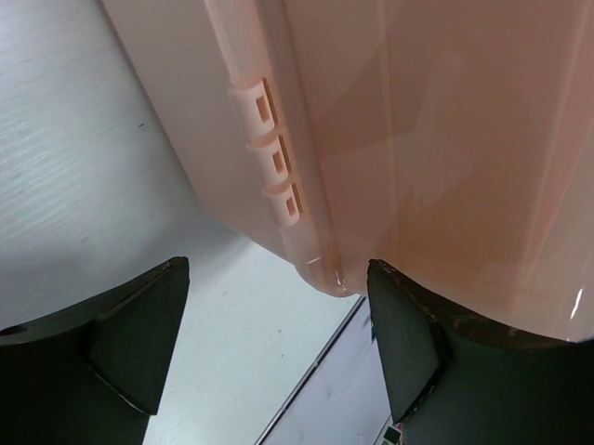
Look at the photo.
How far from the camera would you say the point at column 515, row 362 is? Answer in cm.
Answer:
5 centimetres
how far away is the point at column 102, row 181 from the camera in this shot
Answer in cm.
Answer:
19 centimetres
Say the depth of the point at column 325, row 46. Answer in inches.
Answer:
4 inches
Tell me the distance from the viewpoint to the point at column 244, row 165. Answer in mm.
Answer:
151 millimetres
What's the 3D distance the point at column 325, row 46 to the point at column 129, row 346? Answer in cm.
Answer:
10 centimetres
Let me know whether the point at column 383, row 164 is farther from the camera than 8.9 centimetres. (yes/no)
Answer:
Yes
